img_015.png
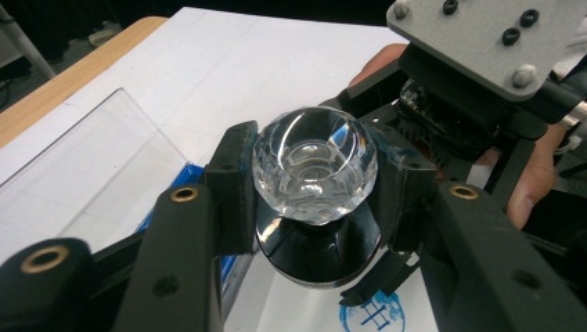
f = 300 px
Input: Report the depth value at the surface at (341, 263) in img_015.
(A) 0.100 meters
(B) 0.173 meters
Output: (A) 0.100 meters
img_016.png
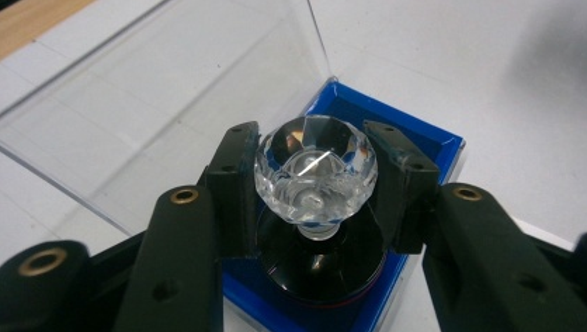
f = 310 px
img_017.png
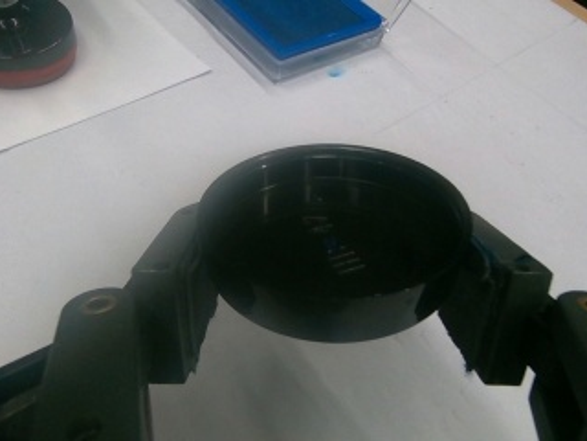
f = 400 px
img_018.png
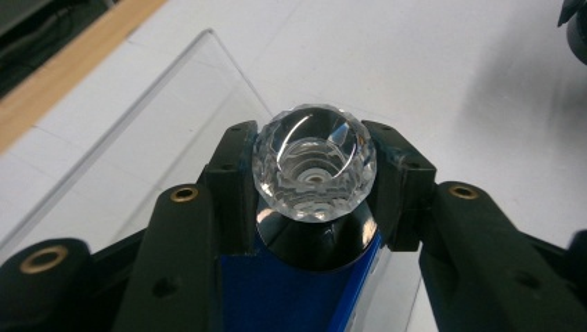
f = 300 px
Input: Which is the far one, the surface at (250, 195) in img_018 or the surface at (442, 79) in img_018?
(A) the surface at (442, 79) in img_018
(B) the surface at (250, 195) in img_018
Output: (A) the surface at (442, 79) in img_018
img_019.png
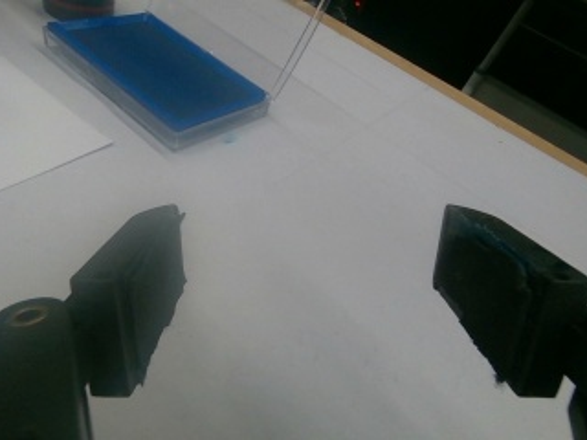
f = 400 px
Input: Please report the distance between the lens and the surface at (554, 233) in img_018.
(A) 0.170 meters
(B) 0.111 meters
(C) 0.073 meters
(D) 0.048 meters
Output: (A) 0.170 meters
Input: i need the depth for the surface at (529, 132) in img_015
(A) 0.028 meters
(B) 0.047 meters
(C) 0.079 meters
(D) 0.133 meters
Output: (D) 0.133 meters
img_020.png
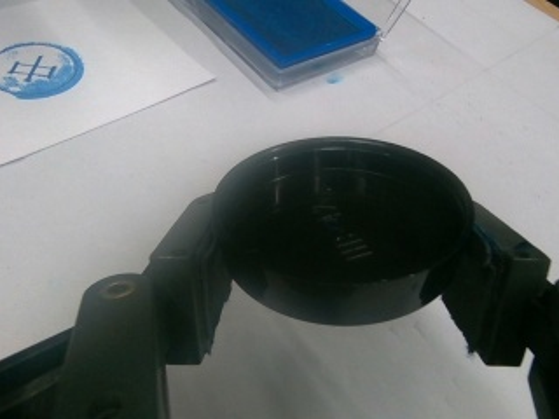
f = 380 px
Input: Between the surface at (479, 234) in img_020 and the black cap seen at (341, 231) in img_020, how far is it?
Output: 0.028 meters
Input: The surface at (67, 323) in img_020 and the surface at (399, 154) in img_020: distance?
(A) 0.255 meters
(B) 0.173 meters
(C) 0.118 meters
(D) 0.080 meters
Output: (C) 0.118 meters
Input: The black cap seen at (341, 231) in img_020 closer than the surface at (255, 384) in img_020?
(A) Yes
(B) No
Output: (A) Yes
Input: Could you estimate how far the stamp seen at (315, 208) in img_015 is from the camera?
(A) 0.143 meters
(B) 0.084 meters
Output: (B) 0.084 meters
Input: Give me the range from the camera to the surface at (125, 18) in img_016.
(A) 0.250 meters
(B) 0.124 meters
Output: (A) 0.250 meters
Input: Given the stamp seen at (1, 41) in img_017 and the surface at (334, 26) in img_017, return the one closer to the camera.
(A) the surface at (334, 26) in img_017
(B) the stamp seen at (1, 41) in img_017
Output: (B) the stamp seen at (1, 41) in img_017
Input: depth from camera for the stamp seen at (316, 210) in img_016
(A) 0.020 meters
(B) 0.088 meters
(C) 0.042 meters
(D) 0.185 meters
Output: (B) 0.088 meters
